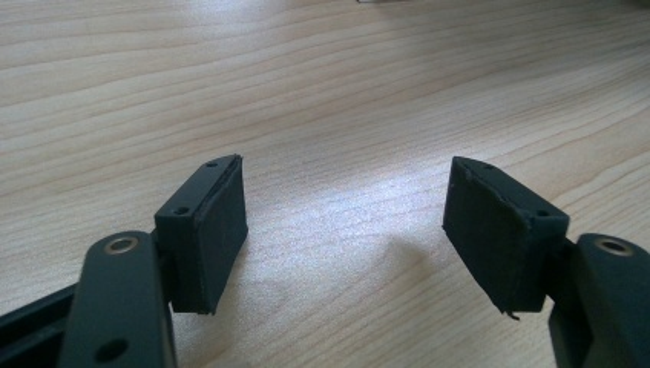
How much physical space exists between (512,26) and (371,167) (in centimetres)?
14.2

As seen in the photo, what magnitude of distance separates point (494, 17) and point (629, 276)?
0.611 ft

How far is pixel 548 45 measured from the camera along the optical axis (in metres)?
0.189

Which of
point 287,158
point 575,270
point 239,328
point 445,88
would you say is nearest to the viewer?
point 575,270

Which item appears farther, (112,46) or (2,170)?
(112,46)

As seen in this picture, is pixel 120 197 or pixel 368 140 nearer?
pixel 120 197

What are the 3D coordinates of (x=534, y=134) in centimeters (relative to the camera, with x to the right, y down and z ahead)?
(9.5, -2.3, 15.0)

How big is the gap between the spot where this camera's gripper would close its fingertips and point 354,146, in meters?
0.026

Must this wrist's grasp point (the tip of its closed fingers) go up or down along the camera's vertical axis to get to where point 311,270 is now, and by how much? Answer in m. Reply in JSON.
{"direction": "down", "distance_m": 0.032}

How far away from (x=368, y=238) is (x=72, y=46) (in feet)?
0.465

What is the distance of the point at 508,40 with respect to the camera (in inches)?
7.28

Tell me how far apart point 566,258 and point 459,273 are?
1.81 inches

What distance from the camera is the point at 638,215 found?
13.4 centimetres

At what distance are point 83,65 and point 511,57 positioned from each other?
0.202 meters

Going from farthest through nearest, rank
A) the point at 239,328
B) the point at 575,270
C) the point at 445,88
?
the point at 445,88
the point at 239,328
the point at 575,270

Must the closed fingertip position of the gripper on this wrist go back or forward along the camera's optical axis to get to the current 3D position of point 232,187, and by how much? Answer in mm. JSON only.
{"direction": "back", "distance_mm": 25}

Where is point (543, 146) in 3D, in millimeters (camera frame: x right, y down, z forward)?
(97, -17, 146)

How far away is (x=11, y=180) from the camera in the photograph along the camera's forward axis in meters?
0.104

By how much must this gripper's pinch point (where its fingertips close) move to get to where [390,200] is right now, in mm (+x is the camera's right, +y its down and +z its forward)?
(19, 10, 13)

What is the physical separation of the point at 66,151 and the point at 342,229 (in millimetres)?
97

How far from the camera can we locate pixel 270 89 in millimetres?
139

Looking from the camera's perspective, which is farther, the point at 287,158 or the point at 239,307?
the point at 287,158

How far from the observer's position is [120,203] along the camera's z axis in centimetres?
10.6

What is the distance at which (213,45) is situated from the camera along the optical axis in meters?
0.148

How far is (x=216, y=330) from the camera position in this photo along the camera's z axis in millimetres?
92

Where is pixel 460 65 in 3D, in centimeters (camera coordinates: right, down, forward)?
(6.8, -6.0, 16.7)

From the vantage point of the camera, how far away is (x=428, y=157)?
134mm
